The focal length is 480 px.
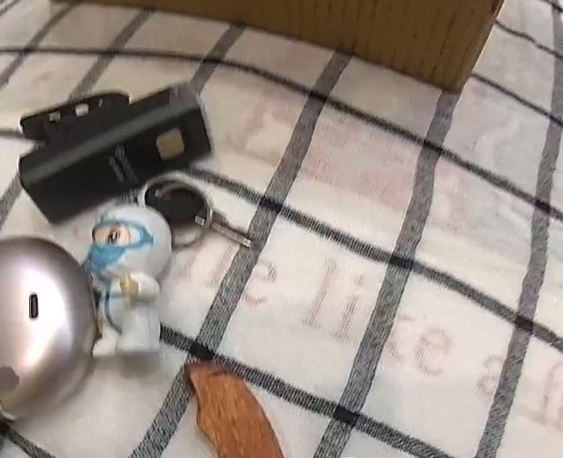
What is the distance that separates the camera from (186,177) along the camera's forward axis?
0.18 metres

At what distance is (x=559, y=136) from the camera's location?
0.660 ft

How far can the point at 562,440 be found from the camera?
14.0 cm

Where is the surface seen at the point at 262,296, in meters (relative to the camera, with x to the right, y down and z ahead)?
(-0.006, 0.023, 0.159)

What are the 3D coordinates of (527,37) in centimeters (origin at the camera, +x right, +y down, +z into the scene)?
(14.1, -11.9, 23.5)

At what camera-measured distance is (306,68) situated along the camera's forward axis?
0.685ft

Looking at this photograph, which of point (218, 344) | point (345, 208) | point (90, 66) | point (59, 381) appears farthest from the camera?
point (90, 66)

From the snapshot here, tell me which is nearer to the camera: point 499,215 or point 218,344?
point 218,344

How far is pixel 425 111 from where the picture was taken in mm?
200

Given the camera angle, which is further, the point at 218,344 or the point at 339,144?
the point at 339,144

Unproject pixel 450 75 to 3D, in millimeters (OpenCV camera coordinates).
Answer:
(75, -71, 196)

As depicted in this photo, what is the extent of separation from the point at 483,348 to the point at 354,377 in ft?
0.16

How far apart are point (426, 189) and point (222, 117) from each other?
8.6cm

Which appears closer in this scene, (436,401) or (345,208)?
(436,401)

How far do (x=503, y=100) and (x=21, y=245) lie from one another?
0.700ft

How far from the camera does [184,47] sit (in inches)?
8.47

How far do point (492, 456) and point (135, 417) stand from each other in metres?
0.12

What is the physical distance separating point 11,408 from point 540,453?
18.0cm

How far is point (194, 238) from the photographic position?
16.7 cm

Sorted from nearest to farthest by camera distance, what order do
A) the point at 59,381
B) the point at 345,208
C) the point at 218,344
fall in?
the point at 59,381, the point at 218,344, the point at 345,208

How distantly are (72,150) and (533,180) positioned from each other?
18.3 centimetres

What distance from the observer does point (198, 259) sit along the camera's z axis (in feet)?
0.54

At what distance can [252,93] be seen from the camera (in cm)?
20.1
